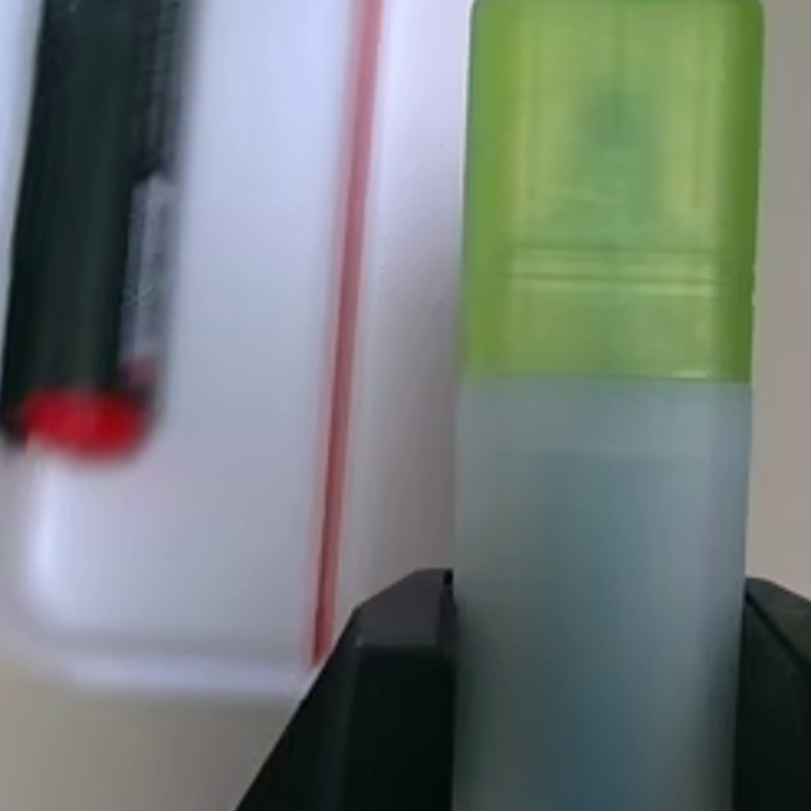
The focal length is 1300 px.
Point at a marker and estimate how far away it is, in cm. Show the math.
Position in the image: (90, 287)
Endpoints: (34, 110), (175, 122)
Size in the image = sqrt((175 - 34)**2 + (122 - 110)**2) = 142 px
True size ~ 2.0 cm
Depth = focal length * true size / size in the image = 1300 * 2.0 / 142 = 18.3 cm
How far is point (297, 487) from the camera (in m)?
0.184
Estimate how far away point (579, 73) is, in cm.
10.6
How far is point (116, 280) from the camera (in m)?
0.179
